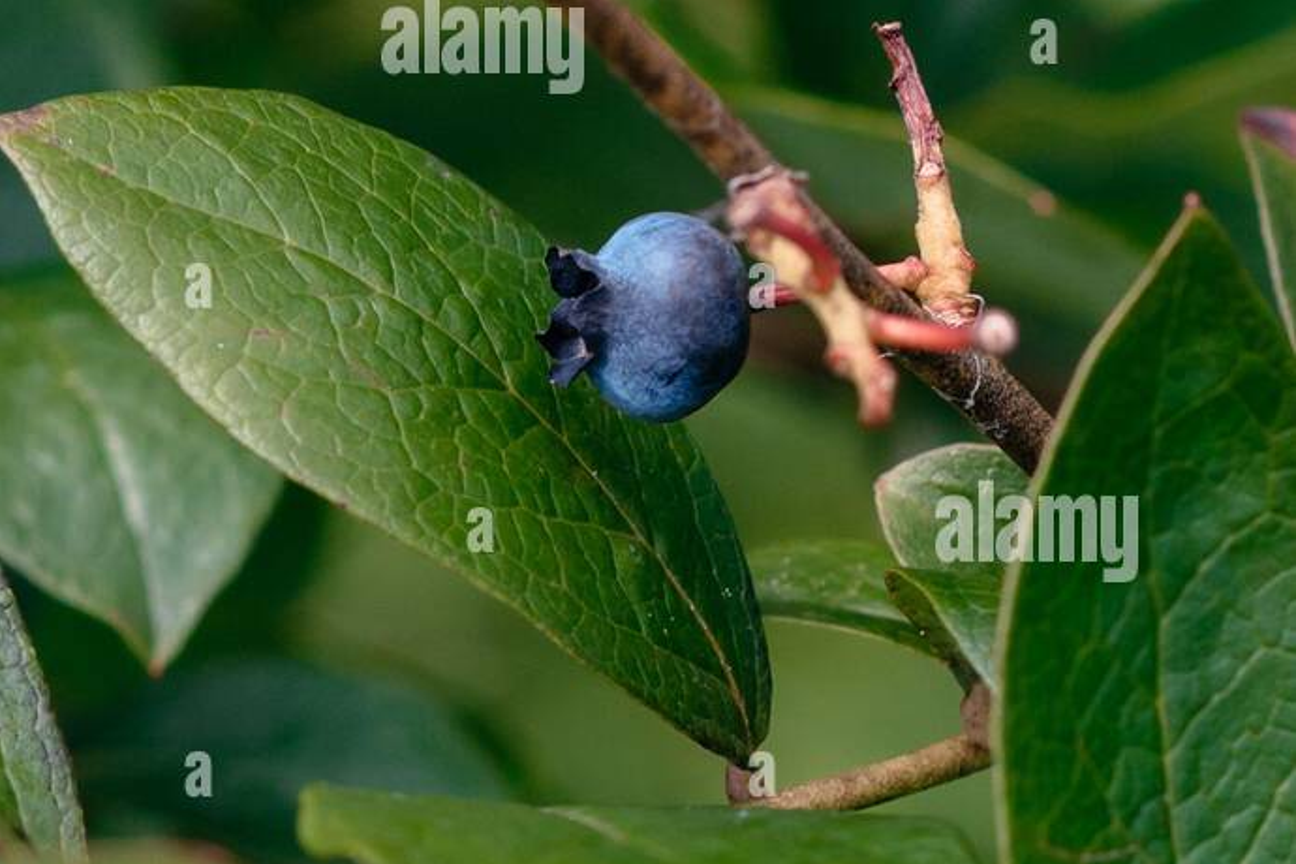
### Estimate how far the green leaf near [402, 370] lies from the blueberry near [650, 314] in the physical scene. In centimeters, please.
Just about 1.7 cm.

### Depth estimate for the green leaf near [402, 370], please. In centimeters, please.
The depth is 23.2 cm.

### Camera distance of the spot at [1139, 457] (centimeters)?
I'd estimate 22.3 cm.

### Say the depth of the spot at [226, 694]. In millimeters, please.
I'd say 338 mm.

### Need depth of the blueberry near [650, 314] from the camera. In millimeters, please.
224 mm, roughly.

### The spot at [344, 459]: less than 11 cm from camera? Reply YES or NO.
NO

